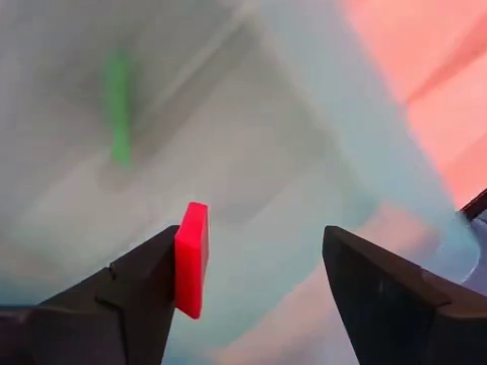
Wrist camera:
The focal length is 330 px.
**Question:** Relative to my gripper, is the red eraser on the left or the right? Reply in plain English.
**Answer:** Should be left.

